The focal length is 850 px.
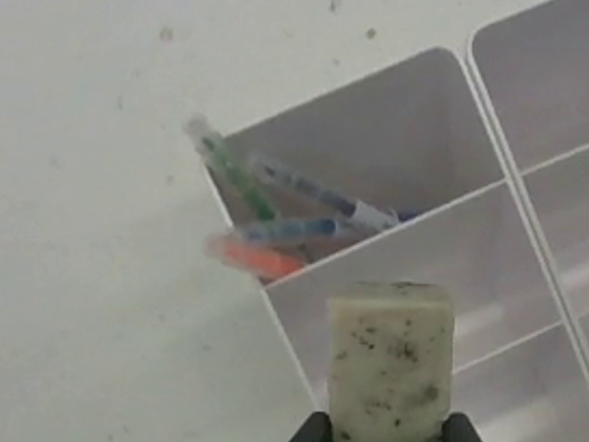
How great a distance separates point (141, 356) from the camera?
41.1 centimetres

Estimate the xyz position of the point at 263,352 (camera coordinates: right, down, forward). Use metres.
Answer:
(-0.014, 0.062, 0.401)

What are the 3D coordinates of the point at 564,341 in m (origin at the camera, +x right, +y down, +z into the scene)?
(0.099, 0.043, 0.298)

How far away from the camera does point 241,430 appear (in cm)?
38.9

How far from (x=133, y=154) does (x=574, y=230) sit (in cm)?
22.4

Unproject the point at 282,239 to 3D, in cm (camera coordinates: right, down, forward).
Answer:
(-0.4, 0.7, 29.7)

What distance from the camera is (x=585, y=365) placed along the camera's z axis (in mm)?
289

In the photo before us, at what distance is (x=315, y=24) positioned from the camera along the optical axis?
463mm

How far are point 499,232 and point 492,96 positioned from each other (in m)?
0.052

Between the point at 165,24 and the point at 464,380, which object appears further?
the point at 165,24

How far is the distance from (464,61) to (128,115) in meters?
0.220

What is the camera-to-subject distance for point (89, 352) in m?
0.415

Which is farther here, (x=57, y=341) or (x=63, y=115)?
(x=63, y=115)

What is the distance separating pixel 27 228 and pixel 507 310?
0.790 ft

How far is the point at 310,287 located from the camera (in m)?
0.299

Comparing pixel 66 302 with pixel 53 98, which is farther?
pixel 53 98

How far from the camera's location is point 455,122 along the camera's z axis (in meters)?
0.322

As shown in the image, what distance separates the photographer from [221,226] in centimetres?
42.9

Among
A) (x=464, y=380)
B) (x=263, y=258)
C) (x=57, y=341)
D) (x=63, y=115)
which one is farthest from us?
(x=63, y=115)

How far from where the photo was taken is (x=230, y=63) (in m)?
0.463

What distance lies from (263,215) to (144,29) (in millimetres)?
214

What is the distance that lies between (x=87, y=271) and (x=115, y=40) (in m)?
0.128

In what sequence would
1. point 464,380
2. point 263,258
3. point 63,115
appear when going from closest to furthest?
point 263,258, point 464,380, point 63,115
